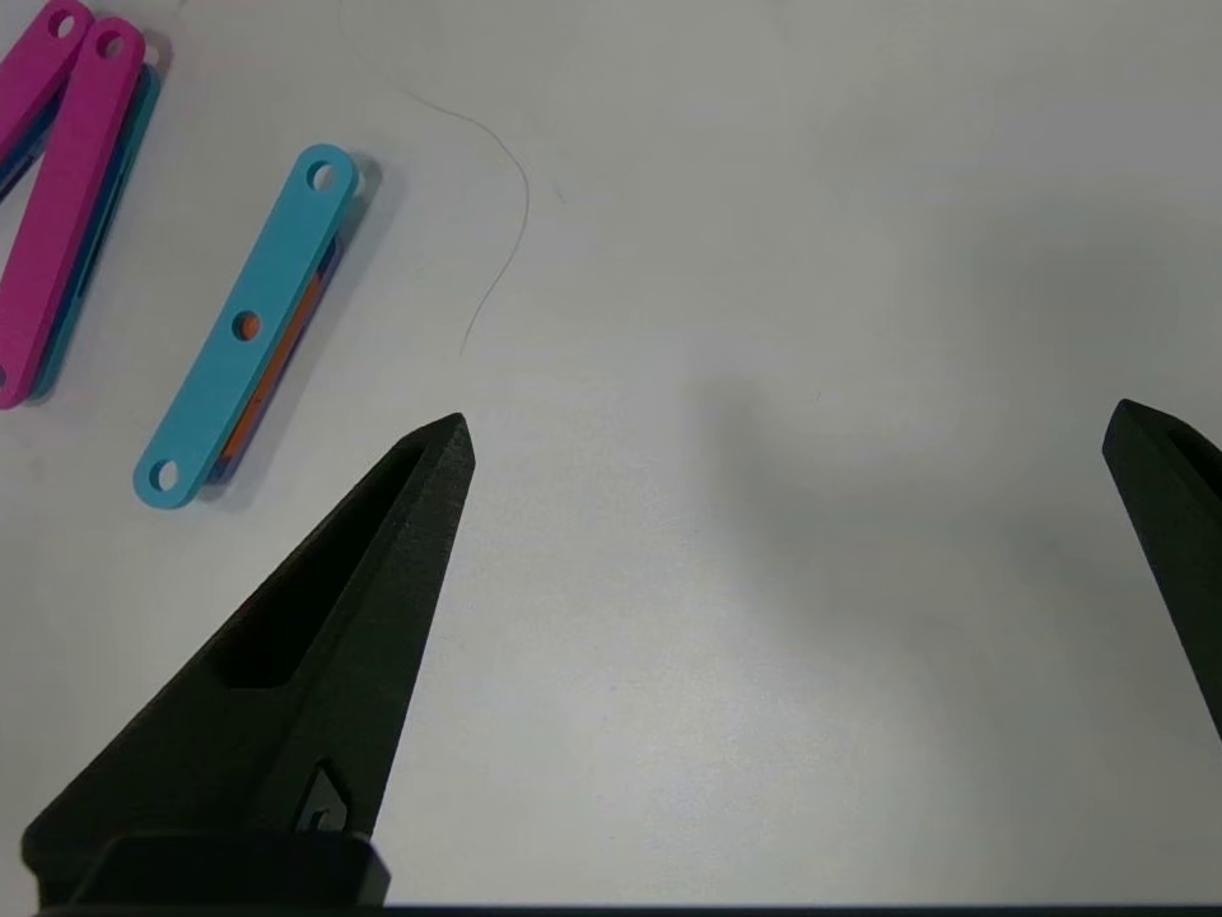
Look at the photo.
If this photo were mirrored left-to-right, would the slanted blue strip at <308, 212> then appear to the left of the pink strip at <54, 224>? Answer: Yes.
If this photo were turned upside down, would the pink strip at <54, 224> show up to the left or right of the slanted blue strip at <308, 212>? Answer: Right.
